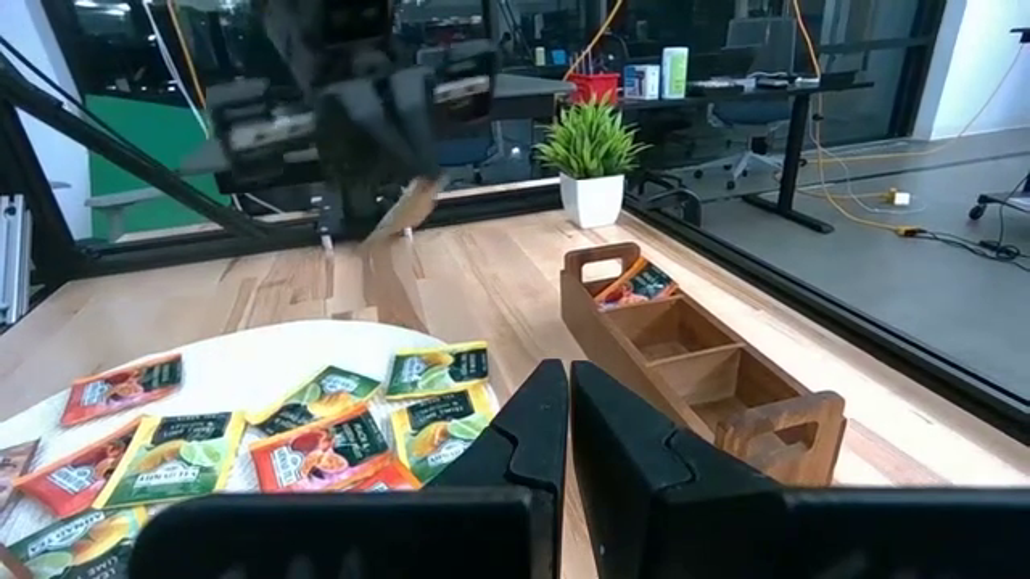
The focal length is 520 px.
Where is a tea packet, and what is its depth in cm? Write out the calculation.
Location: (430, 370)
Endpoints: (388, 376), (487, 364)
Size in pixels = sqrt((487 - 388)^2 + (376 - 364)^2) = 100 px
Actual size: about 7.5 cm
Depth = focal length * actual size / size in pixels = 520 * 7.5 / 100 = 39.0 cm
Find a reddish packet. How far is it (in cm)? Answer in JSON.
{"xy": [137, 385], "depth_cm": 40.4}
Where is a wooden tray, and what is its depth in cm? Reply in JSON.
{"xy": [660, 343], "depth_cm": 41.0}
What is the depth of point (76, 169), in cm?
250.5
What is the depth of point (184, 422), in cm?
35.5
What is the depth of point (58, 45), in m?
2.909
